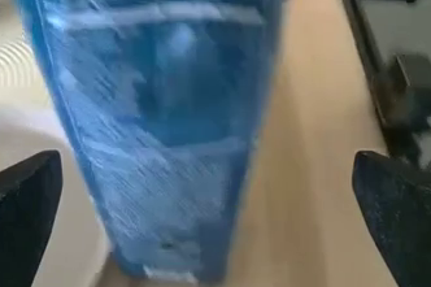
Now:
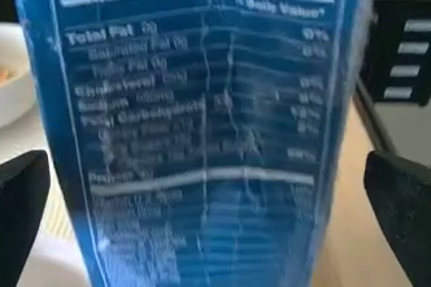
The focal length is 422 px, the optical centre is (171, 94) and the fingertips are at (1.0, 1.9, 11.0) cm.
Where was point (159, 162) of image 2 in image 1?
out of view
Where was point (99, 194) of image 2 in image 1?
[57, 26]
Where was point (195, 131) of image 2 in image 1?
out of view
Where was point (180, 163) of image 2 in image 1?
out of view
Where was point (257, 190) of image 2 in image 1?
[209, 30]
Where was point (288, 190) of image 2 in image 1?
[239, 28]
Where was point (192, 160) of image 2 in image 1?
out of view
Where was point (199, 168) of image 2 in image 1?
[151, 1]
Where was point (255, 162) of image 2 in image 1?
out of view
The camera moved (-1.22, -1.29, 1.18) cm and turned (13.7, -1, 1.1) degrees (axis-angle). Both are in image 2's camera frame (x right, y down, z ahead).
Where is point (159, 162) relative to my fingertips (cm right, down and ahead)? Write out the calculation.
Same point in image 1: out of view, so can't triangulate
Depth ~ 10.0 cm
Right of the camera = (x - centre x) * depth / focal length = (159 - 171) * 10.0 / 422 = -0.3 cm
Down from the camera = (y - centre y) * depth / focal length = (162 - 94) * 10.0 / 422 = 1.6 cm
Offset = (right, down, depth) - fingertips = (-0.3, 1.6, 10.0) - (1.0, 1.9, 11.0) = (-1.3, -0.3, -1.0) cm
Between the fingers? yes
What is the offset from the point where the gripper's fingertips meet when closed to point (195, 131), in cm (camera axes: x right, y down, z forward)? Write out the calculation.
Same point in image 1: out of view, so can't triangulate
Depth ~ 9.7 cm
Right of the camera = (x - centre x) * depth / focal length = (195 - 171) * 9.7 / 422 = 0.6 cm
Down from the camera = (y - centre y) * depth / focal length = (131 - 94) * 9.7 / 422 = 0.9 cm
Offset = (right, down, depth) - fingertips = (0.6, 0.9, 9.7) - (1.0, 1.9, 11.0) = (-0.4, -1.0, -1.3) cm
Between the fingers? maybe
